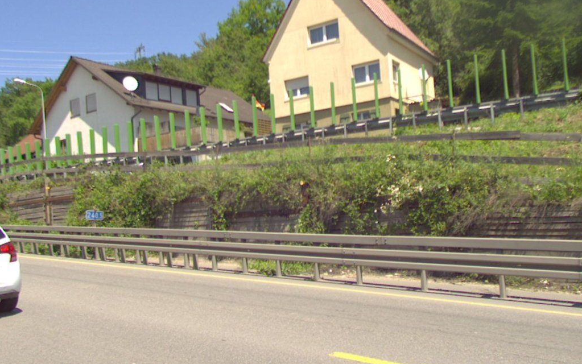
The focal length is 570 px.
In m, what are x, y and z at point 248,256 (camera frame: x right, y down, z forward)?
(-0.92, 1.56, 12.07)

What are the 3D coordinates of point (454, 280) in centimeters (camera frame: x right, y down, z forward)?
(309, 182, 1083)

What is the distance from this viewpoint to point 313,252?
10951 millimetres

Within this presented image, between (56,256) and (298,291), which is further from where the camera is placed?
(298,291)

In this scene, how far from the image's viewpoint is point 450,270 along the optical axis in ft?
30.2

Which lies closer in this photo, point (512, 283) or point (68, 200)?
point (512, 283)

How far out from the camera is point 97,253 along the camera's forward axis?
1621 cm

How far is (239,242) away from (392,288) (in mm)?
5447

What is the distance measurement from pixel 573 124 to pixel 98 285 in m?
10.6

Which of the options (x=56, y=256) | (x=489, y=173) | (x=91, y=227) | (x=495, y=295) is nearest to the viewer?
(x=56, y=256)

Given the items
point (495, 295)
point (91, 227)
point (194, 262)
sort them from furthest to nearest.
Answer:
1. point (91, 227)
2. point (194, 262)
3. point (495, 295)

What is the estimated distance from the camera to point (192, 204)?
15.7 m

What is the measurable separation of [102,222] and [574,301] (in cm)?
1311

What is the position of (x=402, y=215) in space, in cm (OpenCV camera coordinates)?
(229, 67, 1181)

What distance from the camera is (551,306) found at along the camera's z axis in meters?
8.20

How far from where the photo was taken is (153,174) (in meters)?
16.9

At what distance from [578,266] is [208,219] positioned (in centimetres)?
952

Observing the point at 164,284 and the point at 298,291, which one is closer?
the point at 298,291

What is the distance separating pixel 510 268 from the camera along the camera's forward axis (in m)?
8.65

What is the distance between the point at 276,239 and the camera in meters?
11.8

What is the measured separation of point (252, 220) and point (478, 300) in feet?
22.6

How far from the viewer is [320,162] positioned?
13511mm

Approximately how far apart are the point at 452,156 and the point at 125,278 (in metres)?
7.26
